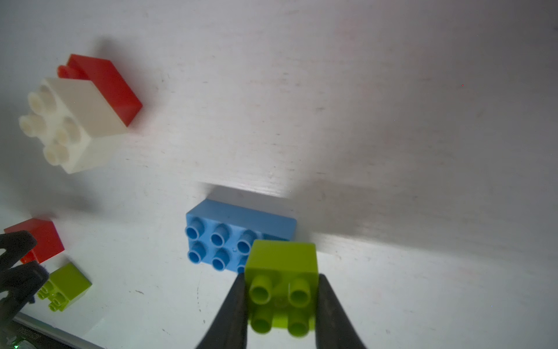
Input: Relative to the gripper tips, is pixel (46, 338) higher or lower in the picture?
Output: lower
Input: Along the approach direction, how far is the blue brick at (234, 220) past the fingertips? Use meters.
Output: 0.026 meters
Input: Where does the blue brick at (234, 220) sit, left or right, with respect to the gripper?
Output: left
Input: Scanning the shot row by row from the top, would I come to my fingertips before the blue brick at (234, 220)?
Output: no
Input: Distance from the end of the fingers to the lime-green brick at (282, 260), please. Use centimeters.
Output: 1.7 centimeters
